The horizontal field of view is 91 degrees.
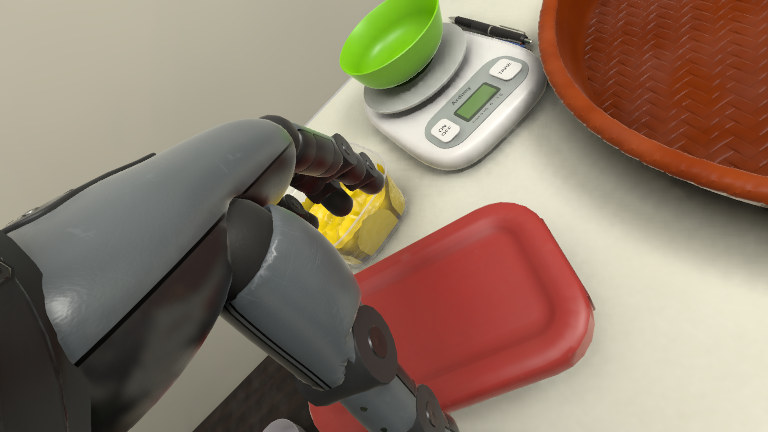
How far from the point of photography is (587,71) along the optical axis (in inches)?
12.38

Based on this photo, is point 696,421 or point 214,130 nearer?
point 214,130

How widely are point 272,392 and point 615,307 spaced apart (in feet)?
3.570

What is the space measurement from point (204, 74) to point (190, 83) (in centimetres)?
3.1

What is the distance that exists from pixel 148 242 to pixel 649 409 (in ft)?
0.784

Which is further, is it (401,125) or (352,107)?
(352,107)

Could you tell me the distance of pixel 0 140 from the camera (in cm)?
63.3

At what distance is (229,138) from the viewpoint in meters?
0.100

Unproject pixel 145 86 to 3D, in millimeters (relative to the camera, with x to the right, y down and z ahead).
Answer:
(-435, -236, 689)

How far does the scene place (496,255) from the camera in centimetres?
21.2

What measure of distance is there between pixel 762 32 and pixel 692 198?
13.1 centimetres

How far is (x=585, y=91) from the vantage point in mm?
302

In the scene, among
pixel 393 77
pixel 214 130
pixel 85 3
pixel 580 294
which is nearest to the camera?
pixel 214 130

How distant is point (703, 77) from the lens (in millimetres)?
259

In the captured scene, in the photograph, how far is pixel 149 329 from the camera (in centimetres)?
5.8

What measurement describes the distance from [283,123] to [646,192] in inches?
9.29

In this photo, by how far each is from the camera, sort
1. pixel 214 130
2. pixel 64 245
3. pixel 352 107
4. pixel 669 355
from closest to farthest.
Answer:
pixel 64 245
pixel 214 130
pixel 669 355
pixel 352 107

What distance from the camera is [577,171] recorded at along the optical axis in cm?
28.0

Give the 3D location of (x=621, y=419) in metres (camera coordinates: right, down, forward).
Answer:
(0.125, 0.107, 0.198)

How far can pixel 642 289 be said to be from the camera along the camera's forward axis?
22.1 cm

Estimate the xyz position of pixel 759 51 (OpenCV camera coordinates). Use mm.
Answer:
(245, -108, 247)

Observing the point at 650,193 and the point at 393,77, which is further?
the point at 393,77

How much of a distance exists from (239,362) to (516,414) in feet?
3.758
